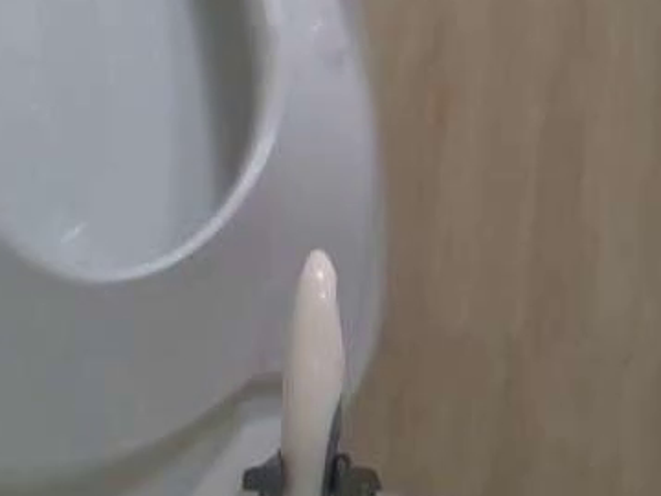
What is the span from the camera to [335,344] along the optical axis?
191 millimetres

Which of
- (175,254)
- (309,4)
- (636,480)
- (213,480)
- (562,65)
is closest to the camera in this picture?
(175,254)

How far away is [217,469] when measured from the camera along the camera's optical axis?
30.7 centimetres

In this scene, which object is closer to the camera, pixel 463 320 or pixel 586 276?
pixel 586 276

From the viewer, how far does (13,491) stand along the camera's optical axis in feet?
0.752

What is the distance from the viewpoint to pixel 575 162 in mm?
629

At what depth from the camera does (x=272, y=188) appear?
1.015 ft

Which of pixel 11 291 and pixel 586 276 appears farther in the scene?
pixel 586 276

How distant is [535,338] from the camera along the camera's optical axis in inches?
24.97

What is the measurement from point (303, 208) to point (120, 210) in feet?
0.326

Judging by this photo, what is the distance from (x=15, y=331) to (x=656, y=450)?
0.552m

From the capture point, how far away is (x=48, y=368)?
0.223 meters

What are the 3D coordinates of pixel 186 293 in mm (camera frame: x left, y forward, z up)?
(67, 271, -16)

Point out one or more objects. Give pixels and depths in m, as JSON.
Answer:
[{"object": "toilet brush handle", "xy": [314, 373], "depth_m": 0.187}]

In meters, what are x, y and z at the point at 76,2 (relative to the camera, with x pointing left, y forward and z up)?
(0.141, 0.325, 0.101)

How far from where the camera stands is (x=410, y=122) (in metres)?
0.754

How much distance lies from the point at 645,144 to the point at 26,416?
22.49 inches
